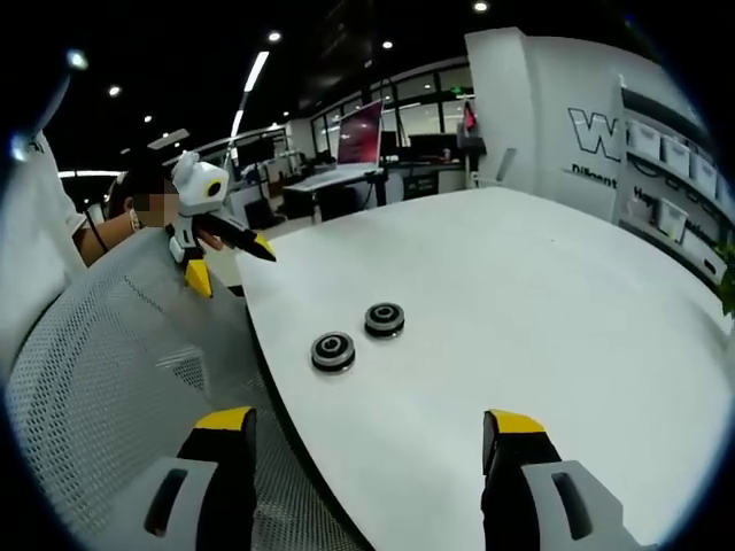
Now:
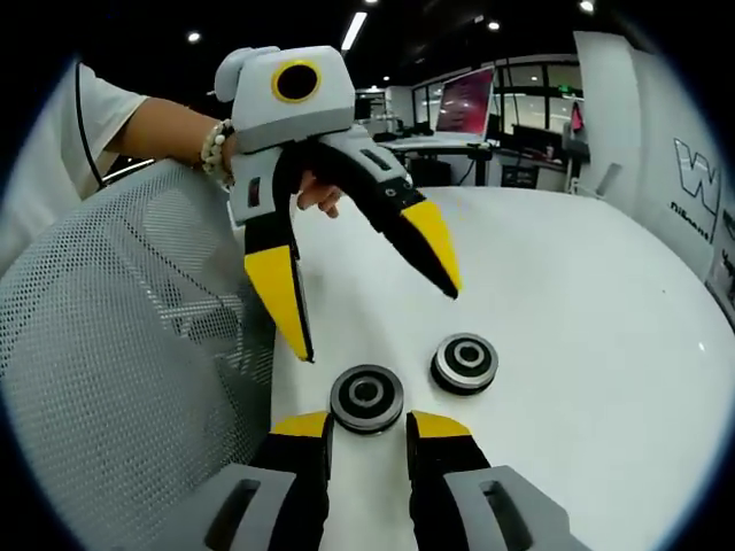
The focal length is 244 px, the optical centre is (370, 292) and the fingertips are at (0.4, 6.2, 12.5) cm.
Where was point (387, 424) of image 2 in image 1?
[348, 358]
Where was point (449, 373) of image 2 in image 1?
[374, 324]
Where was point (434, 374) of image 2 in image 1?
[367, 329]
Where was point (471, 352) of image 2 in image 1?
[385, 311]
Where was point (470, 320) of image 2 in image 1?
[382, 297]
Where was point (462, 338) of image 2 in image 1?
[378, 305]
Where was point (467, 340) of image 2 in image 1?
[382, 306]
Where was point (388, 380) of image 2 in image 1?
[343, 337]
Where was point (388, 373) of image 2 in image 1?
[340, 332]
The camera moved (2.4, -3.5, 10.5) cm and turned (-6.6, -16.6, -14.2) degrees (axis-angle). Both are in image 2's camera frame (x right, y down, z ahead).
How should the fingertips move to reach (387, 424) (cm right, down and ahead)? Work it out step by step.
Match in image 1: (348, 358)
Lens distortion: too large to triangulate
Estimated depth ≈ 11.8 cm
Right of the camera ≈ 0.9 cm
Down from the camera ≈ 7.2 cm
Offset = (right, down, depth) - fingertips = (0.9, 7.2, 11.8) - (0.4, 6.2, 12.5) = (0.5, 1.0, -0.7) cm
Between the fingers? yes
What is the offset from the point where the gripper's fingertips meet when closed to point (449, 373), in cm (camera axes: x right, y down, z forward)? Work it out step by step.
Match in image 1: (374, 324)
Lens distortion: too large to triangulate
Estimated depth ≈ 13.4 cm
Right of the camera ≈ 4.7 cm
Down from the camera ≈ 4.8 cm
Offset = (right, down, depth) - fingertips = (4.7, 4.8, 13.4) - (0.4, 6.2, 12.5) = (4.3, -1.4, 0.9) cm
Between the fingers? maybe
